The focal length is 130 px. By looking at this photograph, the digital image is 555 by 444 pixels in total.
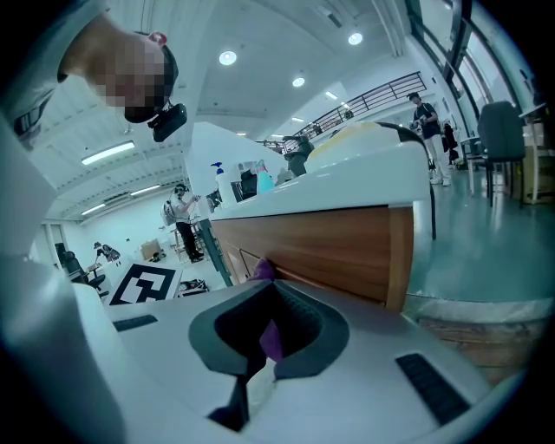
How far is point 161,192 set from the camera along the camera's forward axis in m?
4.069

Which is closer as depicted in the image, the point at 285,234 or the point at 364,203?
the point at 364,203

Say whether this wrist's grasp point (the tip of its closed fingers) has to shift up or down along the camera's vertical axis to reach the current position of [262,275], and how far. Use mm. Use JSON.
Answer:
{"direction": "down", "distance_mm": 25}

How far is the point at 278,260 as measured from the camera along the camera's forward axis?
16.0 centimetres

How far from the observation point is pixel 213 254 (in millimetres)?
1129

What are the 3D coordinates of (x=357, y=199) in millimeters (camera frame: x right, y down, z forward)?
(43, -9, 60)

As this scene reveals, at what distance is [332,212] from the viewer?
0.082m

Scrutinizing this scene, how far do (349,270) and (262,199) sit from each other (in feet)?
0.337

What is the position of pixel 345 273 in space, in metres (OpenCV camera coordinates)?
(0.054, 0.043, 0.088)

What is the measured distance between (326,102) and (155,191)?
761.9 centimetres

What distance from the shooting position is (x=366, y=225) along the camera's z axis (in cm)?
6.7

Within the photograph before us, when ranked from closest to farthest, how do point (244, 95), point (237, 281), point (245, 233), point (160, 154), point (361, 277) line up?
point (361, 277) → point (245, 233) → point (237, 281) → point (160, 154) → point (244, 95)

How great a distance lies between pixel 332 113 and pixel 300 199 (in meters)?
6.602

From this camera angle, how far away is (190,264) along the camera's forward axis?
7.462 feet

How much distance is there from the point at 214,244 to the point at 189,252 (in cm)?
198.7

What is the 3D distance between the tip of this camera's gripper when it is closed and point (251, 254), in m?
0.138

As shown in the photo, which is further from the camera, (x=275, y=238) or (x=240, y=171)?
(x=240, y=171)

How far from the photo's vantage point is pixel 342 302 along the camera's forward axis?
6.9 cm

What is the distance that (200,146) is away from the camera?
301.7 centimetres

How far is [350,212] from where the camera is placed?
7.2 cm

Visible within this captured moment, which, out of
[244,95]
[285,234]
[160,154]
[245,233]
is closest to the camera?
[285,234]

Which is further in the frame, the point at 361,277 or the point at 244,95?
the point at 244,95

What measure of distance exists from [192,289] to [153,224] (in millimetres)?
4405

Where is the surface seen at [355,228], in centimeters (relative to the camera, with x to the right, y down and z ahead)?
(4.9, 0.7, 7.3)

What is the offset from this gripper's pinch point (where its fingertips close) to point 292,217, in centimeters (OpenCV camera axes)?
(2.3, -5.2, 0.8)

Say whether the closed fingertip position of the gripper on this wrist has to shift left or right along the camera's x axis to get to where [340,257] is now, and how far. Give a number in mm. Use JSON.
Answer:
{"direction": "right", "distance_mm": 55}

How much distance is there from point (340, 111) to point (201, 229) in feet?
20.299
